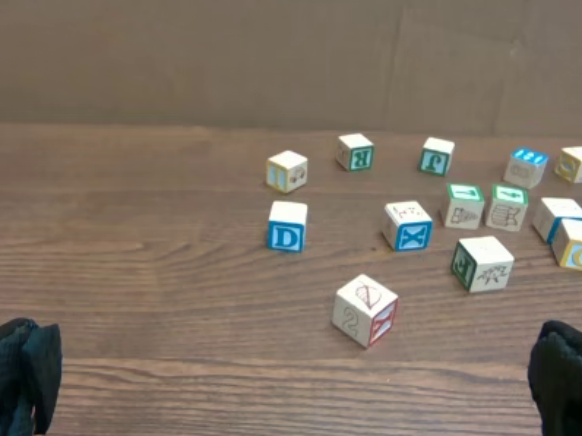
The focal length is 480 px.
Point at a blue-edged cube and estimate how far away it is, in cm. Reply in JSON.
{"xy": [287, 212], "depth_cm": 39.9}
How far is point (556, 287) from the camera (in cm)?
37.2
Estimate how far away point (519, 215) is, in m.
0.43
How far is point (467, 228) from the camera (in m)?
0.44
